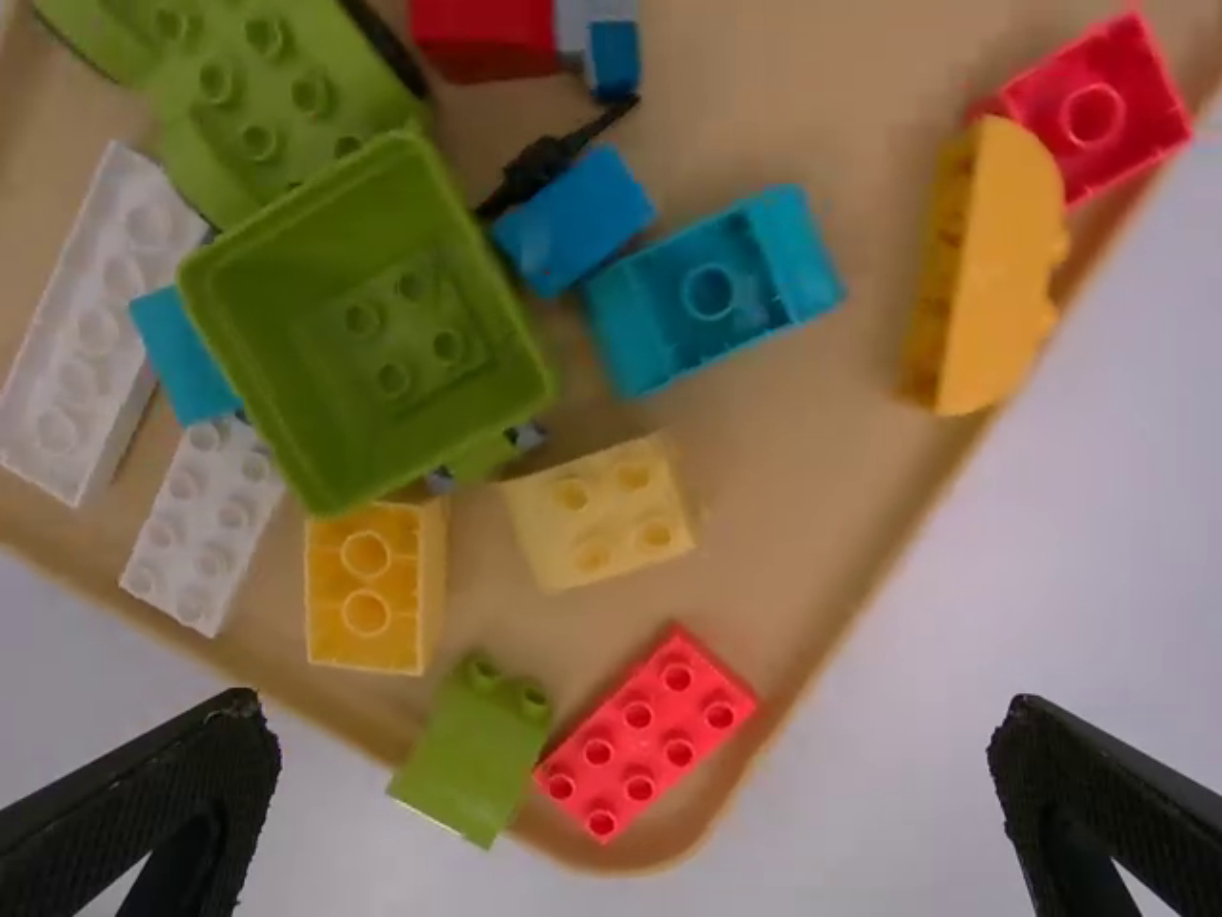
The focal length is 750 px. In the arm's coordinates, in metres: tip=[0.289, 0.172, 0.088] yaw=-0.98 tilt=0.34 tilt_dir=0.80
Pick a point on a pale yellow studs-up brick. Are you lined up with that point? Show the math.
Pale yellow studs-up brick: pixel (598, 514)
Going straight down, the gripper lands at: (658, 552)
Error right in the image ≈ -0.015 m
Error up in the image ≈ 0.010 m
Image right, in the arm's axes = (cos(yaw), sin(yaw)) = (cos(-0.98), sin(-0.98)) = (0.557, -0.830)
Image up, in the arm's axes = (-sin(yaw), cos(yaw)) = (0.830, 0.557)
Move = error right · image right + error up · image up = -0.015 · (0.557, -0.830) + 0.010 · (0.830, 0.557) = (0.000, 0.018) m
Target = tip + move = (0.289, 0.172) + (0.000, 0.018) = (0.289, 0.190) m
Length of the move = √(0.000² + 0.018²) = 0.018 m
Lined up (within 0.02 m)? 0.018 < 0.02, so yes
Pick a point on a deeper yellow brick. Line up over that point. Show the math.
Deeper yellow brick: pixel (377, 583)
Going straight down, the gripper lands at: (658, 552)
Error right in the image ≈ -0.076 m
Error up in the image ≈ -0.009 m
Image right, in the arm's axes = (cos(yaw), sin(yaw)) = (cos(-0.98), sin(-0.98)) = (0.557, -0.830)
Image up, in the arm's axes = (-sin(yaw), cos(yaw)) = (0.830, 0.557)
Move = error right · image right + error up · image up = -0.076 · (0.557, -0.830) + (-0.009) · (0.830, 0.557) = (-0.050, 0.058) m
Target = tip + move = (0.289, 0.172) + (-0.050, 0.058) = (0.239, 0.230) m
Length of the move = √((-0.050)² + 0.058²) = 0.077 m
Lined up already (within 0.02 m)? 0.077 ≥ 0.02, so no
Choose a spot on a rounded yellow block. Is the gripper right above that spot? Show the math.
Rounded yellow block: pixel (1001, 268)
Going straight down, the gripper lands at: (658, 552)
Error right in the image ≈ 0.076 m
Error up in the image ≈ 0.068 m
Image right, in the arm's axes = (cos(yaw), sin(yaw)) = (cos(-0.98), sin(-0.98)) = (0.557, -0.830)
Image up, in the arm's axes = (-sin(yaw), cos(yaw)) = (0.830, 0.557)
Move = error right · image right + error up · image up = 0.076 · (0.557, -0.830) + 0.068 · (0.830, 0.557) = (0.099, -0.025) m
Target = tip + move = (0.289, 0.172) + (0.099, -0.025) = (0.388, 0.147) m
Length of the move = √(0.099² + (-0.025)²) = 0.102 m
Lined up (within 0.02 m)? 0.102 ≥ 0.02, so no
